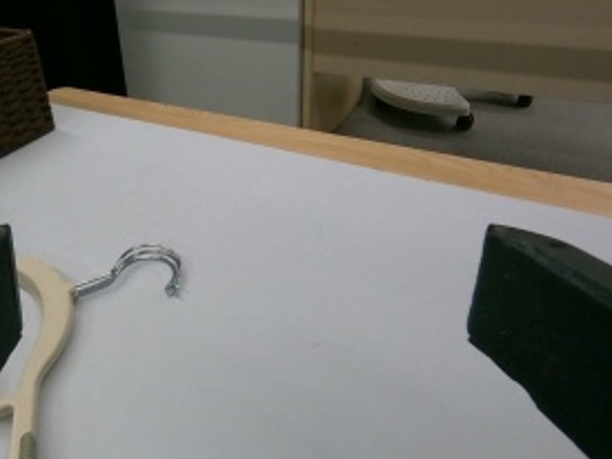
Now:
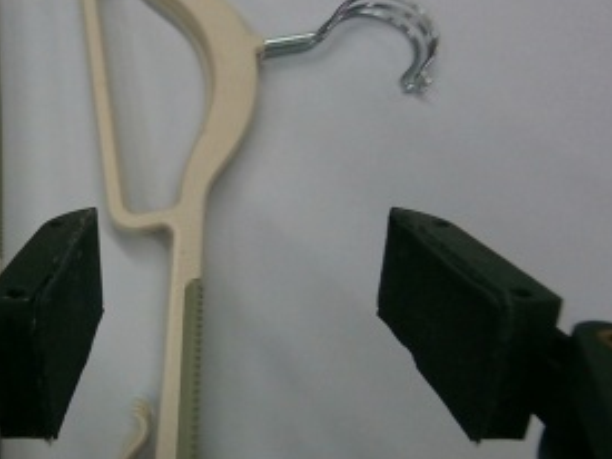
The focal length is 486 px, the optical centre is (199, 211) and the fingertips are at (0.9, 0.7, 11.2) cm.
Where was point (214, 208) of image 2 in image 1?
[46, 390]
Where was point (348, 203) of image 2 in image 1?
[139, 369]
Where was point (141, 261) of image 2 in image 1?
out of view
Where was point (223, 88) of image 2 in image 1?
[48, 315]
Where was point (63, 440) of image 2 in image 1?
out of view
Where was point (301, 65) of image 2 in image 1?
[102, 294]
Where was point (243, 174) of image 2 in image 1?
[67, 366]
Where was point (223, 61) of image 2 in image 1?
[48, 300]
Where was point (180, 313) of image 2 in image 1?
out of view
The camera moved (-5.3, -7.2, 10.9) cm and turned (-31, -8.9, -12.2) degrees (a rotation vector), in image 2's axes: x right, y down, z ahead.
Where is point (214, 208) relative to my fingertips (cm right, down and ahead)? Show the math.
In image 1: (46, 390)
Lens distortion: small
With the camera's turn undone = (46, 390) rotated by (31, 8.9, 12.2) degrees = (126, 92)
Shift in y = 92 - 208 = -116 px
Pixels from centre = 92 - 211 = -119 px
Depth = (focal length · move down - pixels from centre · move ahead) / shift = (486 · (-7.2) - (-119) · 10.9) / (-116) = (-3499.2 - (-1297.1)) / (-116) = -2202.1 / (-116) = 19.0 cm
Right of the camera = (x - centre x) · depth / focal length = (214 - 199) · 19.0 / 486 = 0.6 cm
Down from the camera = (y - centre y) · depth / focal length = (208 - 211) · 19.0 / 486 = -0.1 cm
From the fingertips = (right, down, depth) - fingertips = (0.6, -0.1, 19.0) - (0.9, 0.7, 11.2) = (-0.3, -0.8, 7.8) cm
If I closed now, would that point be between the fingertips? no
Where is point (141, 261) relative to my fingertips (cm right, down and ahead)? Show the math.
In image 1: out of view, so can't triangulate
Estimated depth ≈ 18.4 cm
Right of the camera = (x - centre x) · depth / focal length = (141 - 199) · 18.4 / 486 = -2.2 cm
Down from the camera = (y - centre y) · depth / focal length = (261 - 211) · 18.4 / 486 = 1.9 cm
From the fingertips = (right, down, depth) - fingertips = (-2.2, 1.9, 18.4) - (0.9, 0.7, 11.2) = (-3.1, 1.2, 7.2) cm
If I closed now, would that point be between the fingertips? no
